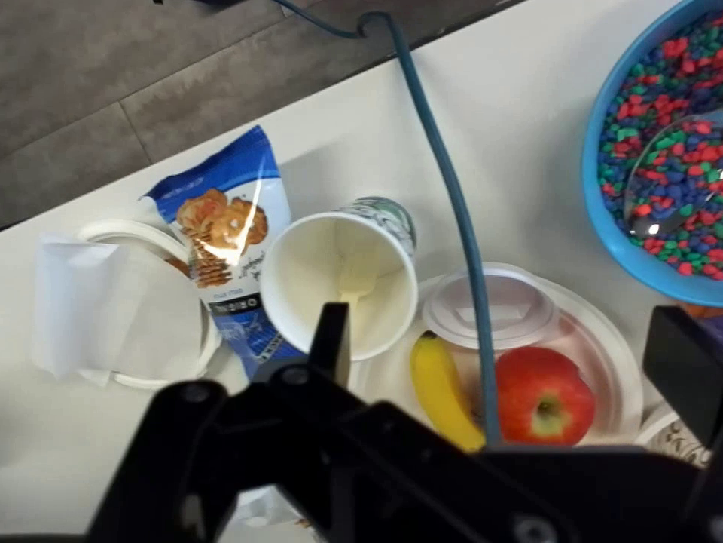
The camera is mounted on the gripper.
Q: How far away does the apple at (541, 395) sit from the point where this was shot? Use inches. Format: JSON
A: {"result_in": 13.9}
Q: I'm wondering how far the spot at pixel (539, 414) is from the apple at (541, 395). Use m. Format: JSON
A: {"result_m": 0.013}
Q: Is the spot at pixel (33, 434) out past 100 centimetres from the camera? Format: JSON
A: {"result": false}
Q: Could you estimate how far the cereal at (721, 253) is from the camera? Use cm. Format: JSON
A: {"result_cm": 31.3}
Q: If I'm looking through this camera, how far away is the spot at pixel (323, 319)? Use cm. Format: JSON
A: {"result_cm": 15.0}
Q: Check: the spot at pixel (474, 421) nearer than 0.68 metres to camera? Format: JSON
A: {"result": true}
